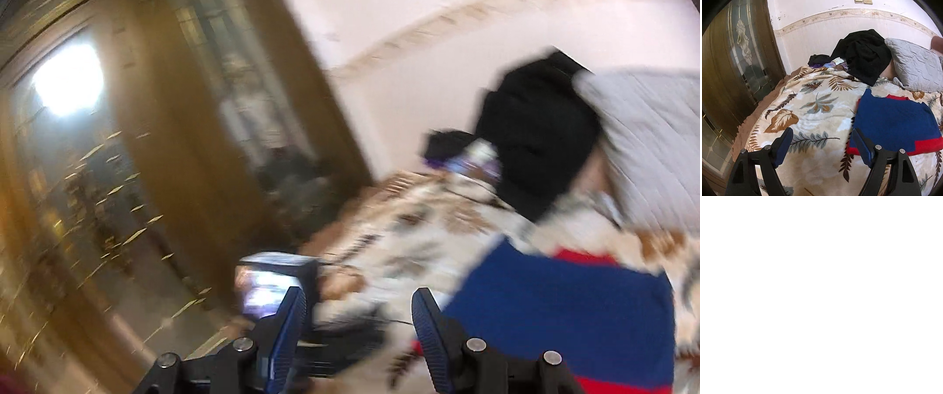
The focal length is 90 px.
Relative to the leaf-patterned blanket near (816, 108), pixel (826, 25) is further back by 0.284 meters.
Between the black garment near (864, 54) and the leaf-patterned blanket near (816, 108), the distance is 0.461 meters.
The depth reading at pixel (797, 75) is 0.611 meters.
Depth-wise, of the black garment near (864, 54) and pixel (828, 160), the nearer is pixel (828, 160).
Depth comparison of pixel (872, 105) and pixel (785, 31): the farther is pixel (785, 31).
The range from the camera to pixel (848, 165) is 0.186 meters.
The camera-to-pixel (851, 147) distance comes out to 0.205 meters.
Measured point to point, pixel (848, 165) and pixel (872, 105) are 0.220 meters apart.
